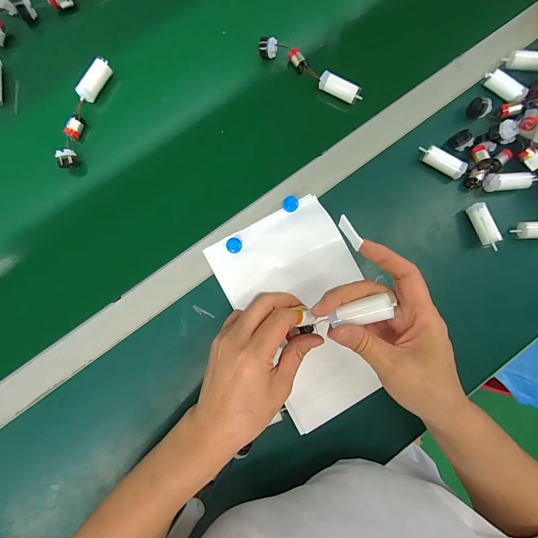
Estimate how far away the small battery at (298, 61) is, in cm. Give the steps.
Edge pixels: (289, 50), (305, 69)
Real size ≈ 3.2 cm
Size in pixels = √((305 - 289)² + (69 - 50)²) = 25 px
Focal length ≈ 300 px
Distance = focal length · real size / size in pixels = 300 · 3.2 / 25 = 38.4 cm
